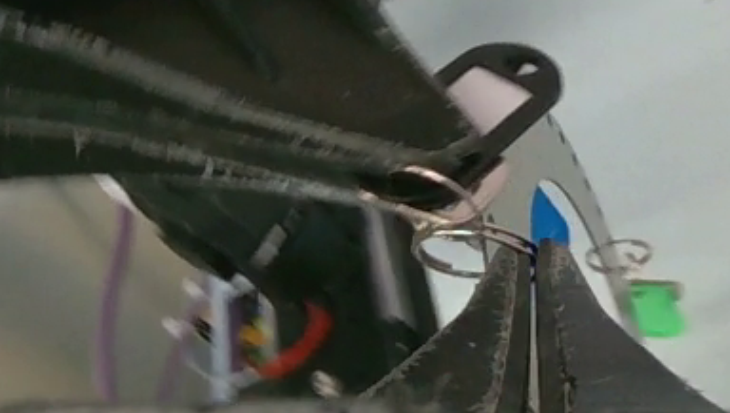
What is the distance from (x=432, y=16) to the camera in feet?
2.087

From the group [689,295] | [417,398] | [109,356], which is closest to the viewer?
[417,398]

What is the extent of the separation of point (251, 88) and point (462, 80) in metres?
0.039

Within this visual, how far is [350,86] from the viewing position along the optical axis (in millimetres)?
143

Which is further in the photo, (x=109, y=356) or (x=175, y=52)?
(x=109, y=356)

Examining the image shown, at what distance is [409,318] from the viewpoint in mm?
502

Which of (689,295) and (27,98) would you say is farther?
(689,295)

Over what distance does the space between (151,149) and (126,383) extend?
464 millimetres

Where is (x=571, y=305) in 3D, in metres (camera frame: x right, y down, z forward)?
(0.027, 0.013, 0.105)

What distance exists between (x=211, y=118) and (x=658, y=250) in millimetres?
345

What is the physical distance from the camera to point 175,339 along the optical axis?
578 mm

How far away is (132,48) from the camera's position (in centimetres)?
14.8

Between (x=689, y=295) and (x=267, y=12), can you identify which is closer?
(x=267, y=12)

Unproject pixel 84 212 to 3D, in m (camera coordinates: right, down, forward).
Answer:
(-0.222, 0.003, 0.729)

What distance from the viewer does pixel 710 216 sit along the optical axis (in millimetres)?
423

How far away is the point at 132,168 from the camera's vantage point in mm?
164

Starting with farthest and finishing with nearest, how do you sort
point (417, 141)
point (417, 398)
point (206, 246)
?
point (206, 246) → point (417, 141) → point (417, 398)

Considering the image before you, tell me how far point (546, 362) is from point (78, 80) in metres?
0.093

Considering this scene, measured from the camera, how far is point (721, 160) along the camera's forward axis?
1.433ft

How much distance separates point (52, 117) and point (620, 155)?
1.259 feet

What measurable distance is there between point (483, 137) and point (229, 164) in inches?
1.75

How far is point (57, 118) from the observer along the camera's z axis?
15.3 centimetres

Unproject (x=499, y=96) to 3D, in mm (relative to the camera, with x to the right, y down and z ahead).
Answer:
(25, -20, 149)
